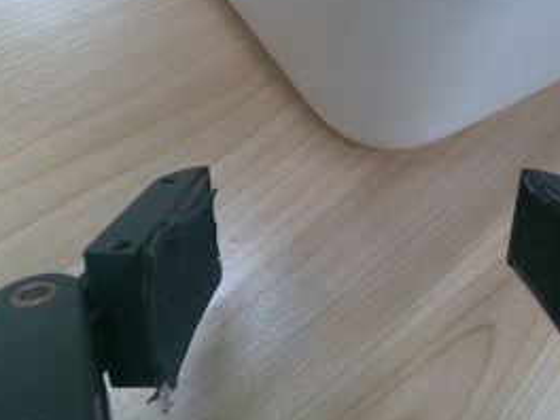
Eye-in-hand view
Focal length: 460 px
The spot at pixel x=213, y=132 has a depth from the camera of 6 inches.
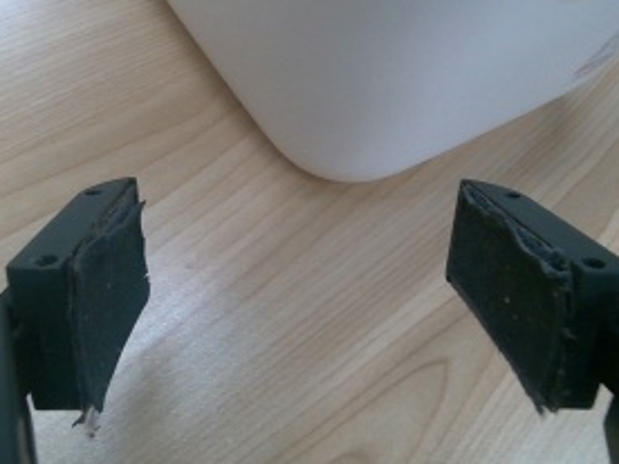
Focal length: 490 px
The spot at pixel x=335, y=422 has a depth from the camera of 6 inches.
